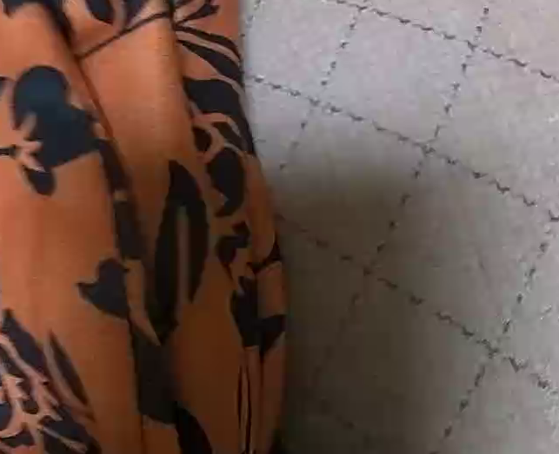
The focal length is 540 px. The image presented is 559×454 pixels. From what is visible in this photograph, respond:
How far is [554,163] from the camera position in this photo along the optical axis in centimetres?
12.6

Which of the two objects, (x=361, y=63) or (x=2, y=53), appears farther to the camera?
(x=361, y=63)

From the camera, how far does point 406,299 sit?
0.135 meters

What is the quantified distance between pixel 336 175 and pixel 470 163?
3.7 cm

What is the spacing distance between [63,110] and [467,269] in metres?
0.100

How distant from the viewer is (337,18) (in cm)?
15.9

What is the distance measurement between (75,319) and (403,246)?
86 mm

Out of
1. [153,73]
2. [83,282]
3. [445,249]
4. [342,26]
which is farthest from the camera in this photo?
[342,26]

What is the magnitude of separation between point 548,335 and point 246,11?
13.5 centimetres

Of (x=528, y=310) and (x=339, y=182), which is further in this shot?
(x=339, y=182)

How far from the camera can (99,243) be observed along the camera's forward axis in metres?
0.089

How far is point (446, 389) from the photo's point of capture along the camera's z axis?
0.126m

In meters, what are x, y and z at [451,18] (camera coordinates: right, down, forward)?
(0.052, -0.062, 0.144)

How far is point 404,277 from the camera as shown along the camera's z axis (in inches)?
5.36

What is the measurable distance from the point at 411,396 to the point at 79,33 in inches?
4.58

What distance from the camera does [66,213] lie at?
0.290 feet

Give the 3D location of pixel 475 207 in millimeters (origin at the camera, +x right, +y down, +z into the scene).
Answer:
(51, -6, 132)

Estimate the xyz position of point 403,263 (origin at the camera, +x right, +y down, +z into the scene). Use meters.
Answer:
(0.032, 0.009, 0.137)

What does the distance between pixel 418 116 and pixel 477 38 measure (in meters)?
0.031

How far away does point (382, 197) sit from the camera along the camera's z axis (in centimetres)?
14.3

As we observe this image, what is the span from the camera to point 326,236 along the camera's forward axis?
14.7 centimetres

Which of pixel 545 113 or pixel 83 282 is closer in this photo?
pixel 83 282

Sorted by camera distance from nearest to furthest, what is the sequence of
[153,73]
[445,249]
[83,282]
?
[83,282] → [153,73] → [445,249]
